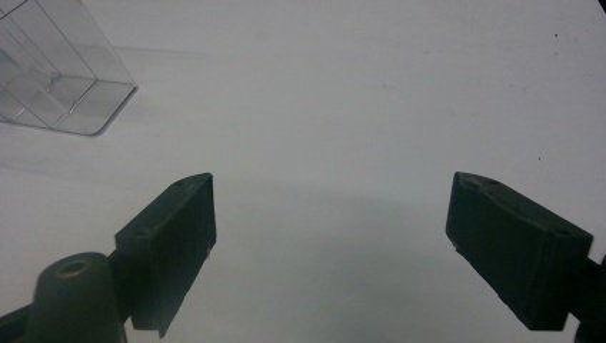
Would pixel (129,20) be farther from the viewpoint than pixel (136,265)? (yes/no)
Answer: yes
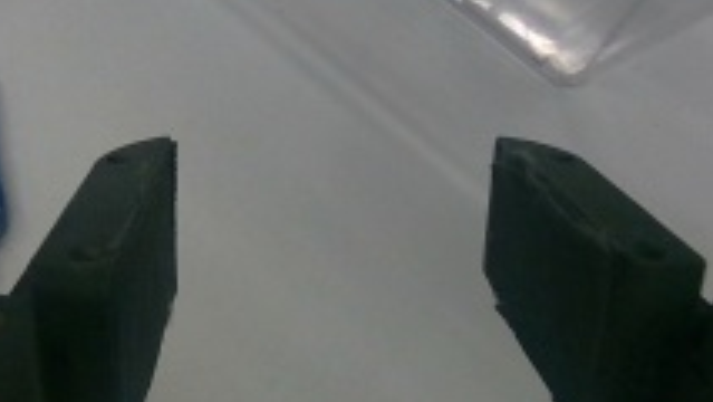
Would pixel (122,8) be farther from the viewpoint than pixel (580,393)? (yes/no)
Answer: yes
